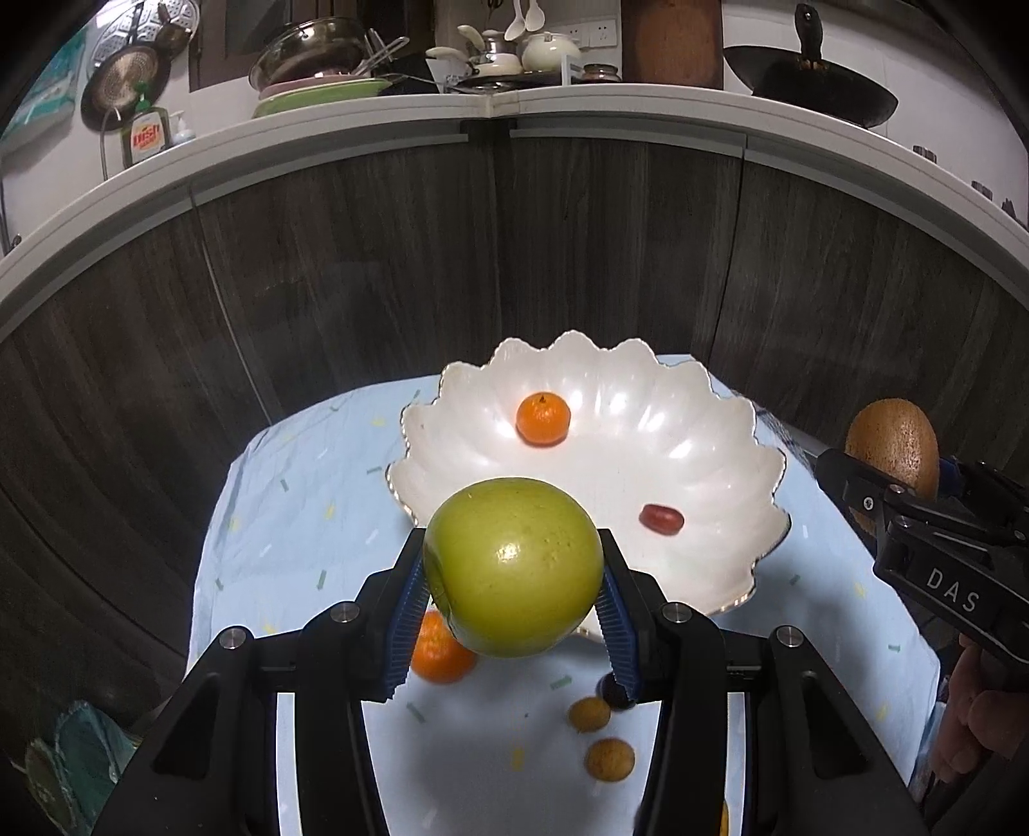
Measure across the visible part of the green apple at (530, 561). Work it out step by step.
True span: about 4.3 cm
Opposite edges: (428, 590), (601, 542)
Span in pixels = sqrt((601 - 428)^2 + (590 - 542)^2) = 180 px
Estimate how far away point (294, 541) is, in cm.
27.7
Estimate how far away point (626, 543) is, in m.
0.268
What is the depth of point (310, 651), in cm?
5.8
